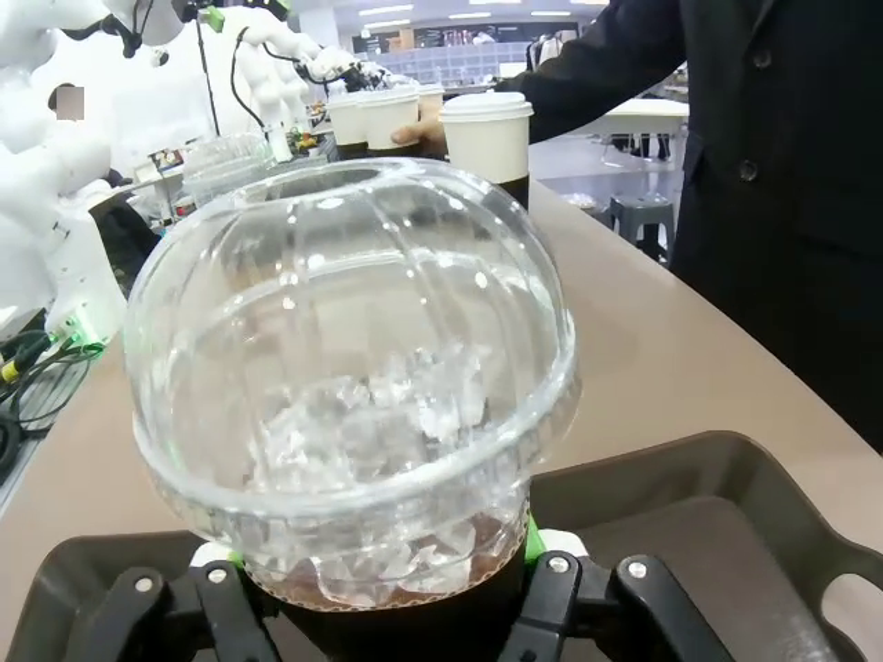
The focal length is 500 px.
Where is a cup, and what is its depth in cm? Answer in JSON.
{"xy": [486, 124], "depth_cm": 40.8}
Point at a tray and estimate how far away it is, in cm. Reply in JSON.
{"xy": [704, 502], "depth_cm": 22.1}
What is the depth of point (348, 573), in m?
0.078
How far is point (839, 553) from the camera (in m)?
0.153
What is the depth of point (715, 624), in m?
0.165
